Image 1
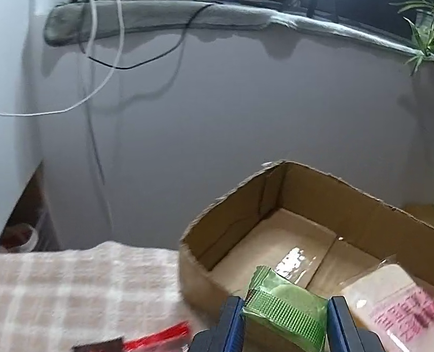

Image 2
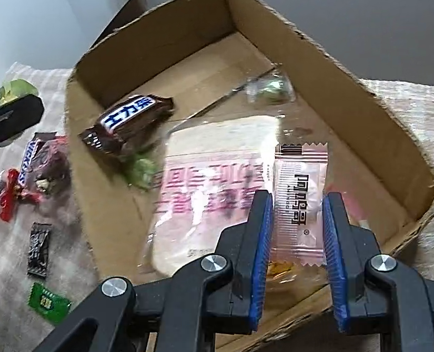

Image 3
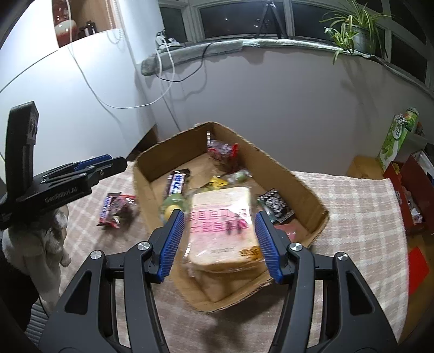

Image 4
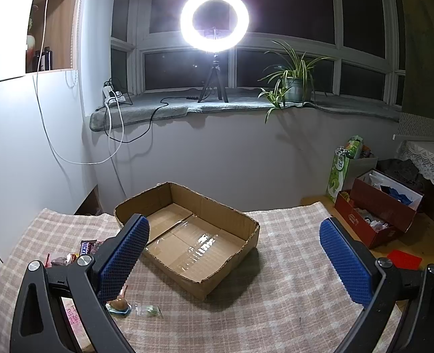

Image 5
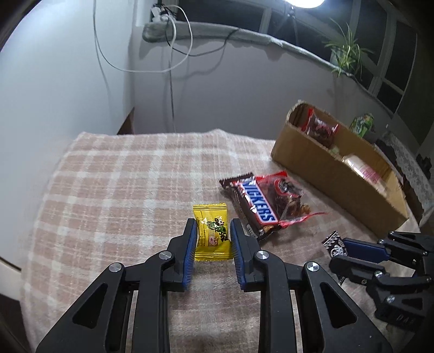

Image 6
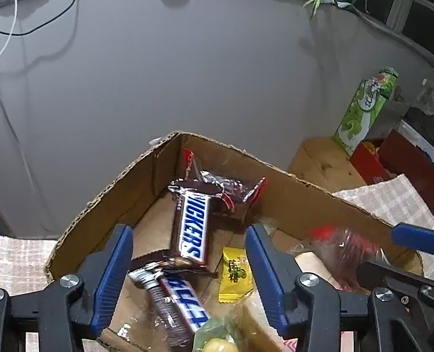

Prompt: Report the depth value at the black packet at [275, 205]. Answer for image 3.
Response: 20.7 centimetres

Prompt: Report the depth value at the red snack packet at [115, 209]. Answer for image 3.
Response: 23.5 centimetres

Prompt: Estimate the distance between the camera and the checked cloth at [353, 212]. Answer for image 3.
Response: 19.2 centimetres

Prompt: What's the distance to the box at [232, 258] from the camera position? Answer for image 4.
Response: 28.8 centimetres

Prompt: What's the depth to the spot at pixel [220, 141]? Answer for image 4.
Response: 79.7 centimetres

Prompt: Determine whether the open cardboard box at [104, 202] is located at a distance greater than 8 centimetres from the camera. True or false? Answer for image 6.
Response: True

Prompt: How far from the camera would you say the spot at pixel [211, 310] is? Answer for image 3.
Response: 10.3 centimetres

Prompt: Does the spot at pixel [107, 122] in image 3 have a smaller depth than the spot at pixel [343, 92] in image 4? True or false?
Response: True

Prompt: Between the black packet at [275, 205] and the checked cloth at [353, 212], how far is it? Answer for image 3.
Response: 13.8 centimetres

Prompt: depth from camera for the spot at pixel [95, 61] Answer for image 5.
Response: 21.7 centimetres

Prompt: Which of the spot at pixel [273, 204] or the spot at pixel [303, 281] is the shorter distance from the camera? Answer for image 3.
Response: The spot at pixel [303, 281]

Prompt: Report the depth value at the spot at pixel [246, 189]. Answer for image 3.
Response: 22.1 centimetres

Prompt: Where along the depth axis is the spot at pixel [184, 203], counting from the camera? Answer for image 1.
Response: 74.4 centimetres

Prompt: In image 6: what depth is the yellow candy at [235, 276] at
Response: 19.7 centimetres

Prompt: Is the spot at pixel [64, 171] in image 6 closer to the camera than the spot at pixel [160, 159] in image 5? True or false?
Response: False

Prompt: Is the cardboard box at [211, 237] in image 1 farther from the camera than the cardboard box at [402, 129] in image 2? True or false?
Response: True

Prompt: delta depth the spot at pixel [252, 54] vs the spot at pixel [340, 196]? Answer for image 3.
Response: 22.8 centimetres

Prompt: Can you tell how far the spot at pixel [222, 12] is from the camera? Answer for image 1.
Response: 51.5 centimetres

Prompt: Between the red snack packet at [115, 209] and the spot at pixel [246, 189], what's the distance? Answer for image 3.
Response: 21.2 centimetres

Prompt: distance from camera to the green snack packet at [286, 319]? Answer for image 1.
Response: 10.5 centimetres

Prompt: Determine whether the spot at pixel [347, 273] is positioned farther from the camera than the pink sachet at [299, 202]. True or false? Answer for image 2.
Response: False

